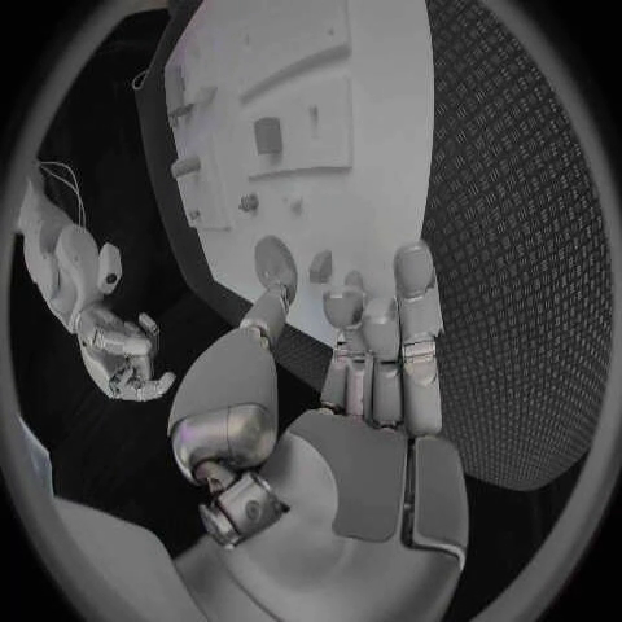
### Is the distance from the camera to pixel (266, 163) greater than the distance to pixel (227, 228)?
No

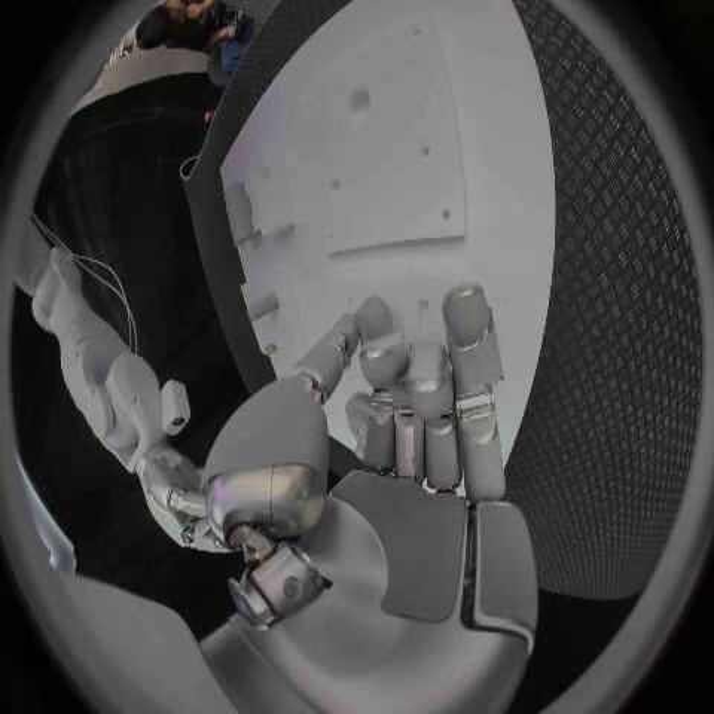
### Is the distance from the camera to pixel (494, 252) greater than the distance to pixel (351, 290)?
No

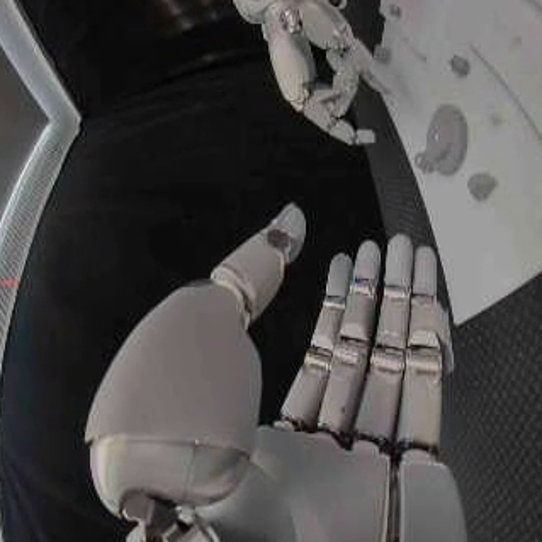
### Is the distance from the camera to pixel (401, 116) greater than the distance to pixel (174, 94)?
No

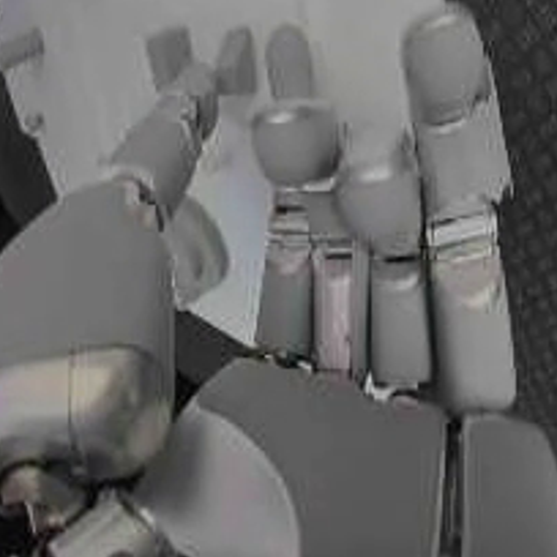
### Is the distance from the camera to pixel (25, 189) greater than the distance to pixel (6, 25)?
Yes

